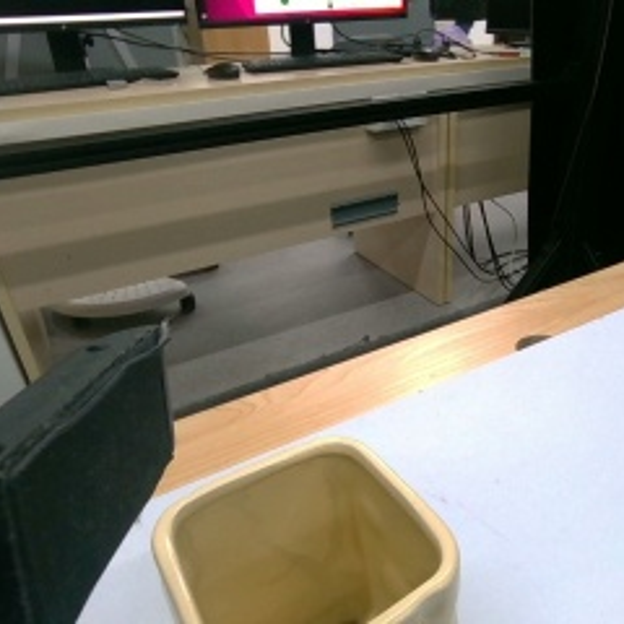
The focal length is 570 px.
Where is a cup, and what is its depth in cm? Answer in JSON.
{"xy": [305, 544], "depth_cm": 23.2}
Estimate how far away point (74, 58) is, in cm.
150.8
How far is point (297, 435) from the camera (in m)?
0.420
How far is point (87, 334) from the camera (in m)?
1.748
